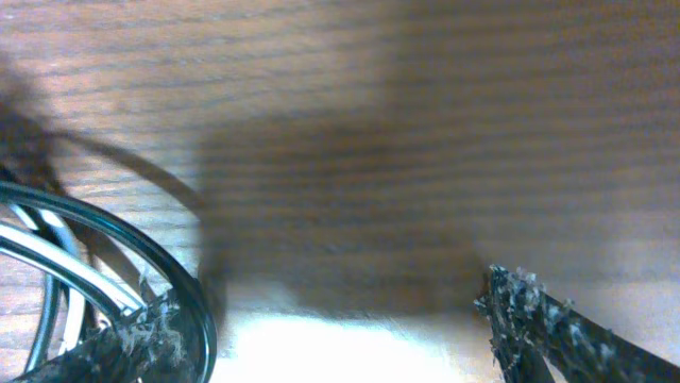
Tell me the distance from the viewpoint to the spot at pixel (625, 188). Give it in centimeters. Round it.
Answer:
9 centimeters
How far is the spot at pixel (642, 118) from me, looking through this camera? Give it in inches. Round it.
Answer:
4 inches
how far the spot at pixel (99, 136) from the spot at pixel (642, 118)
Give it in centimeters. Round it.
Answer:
14 centimeters
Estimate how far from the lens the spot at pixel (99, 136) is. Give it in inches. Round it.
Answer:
4 inches
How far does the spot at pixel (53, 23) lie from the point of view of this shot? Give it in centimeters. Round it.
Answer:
9 centimeters
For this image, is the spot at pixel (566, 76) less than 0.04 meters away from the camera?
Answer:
nope
